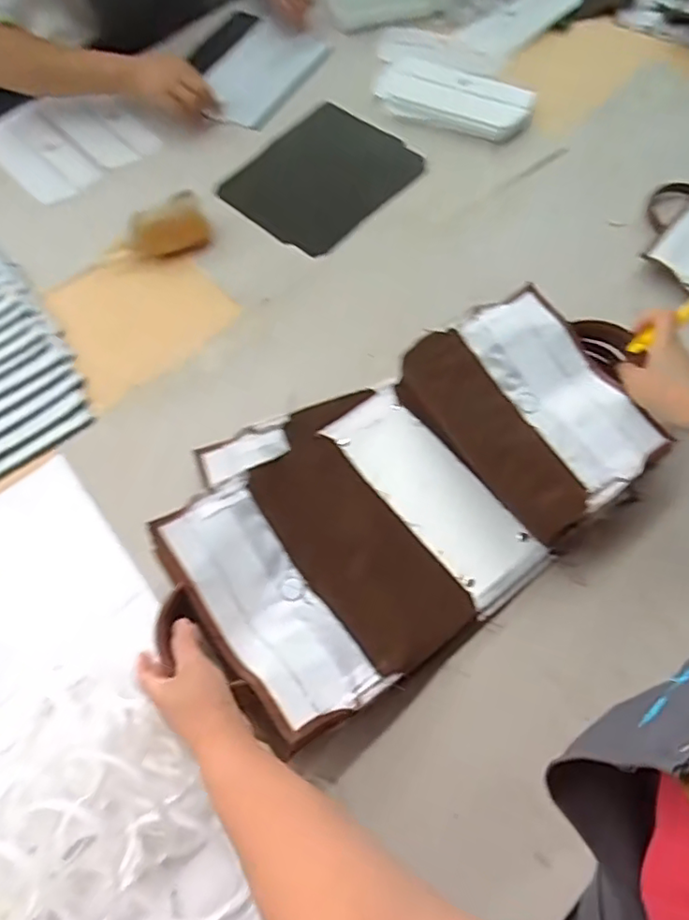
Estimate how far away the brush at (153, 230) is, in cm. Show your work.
Edges: (108, 258), (205, 214)
Real size across the view ≈ 13.9 cm
Size in pixels = √((205 - 108)² + (258 - 214)²) = 107 px
Focal length ≈ 590 px
Distance = focal length × real size / size in pixels = 590 × 13.9 / 107 = 76.6 cm
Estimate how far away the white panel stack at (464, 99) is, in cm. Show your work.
Edges: (378, 79), (529, 122)
Real size across the view ≈ 23.3 cm
Size in pixels = √((529 - 378)² + (122 - 79)²) = 157 px
Distance = focal length × real size / size in pixels = 590 × 23.3 / 157 = 87.6 cm
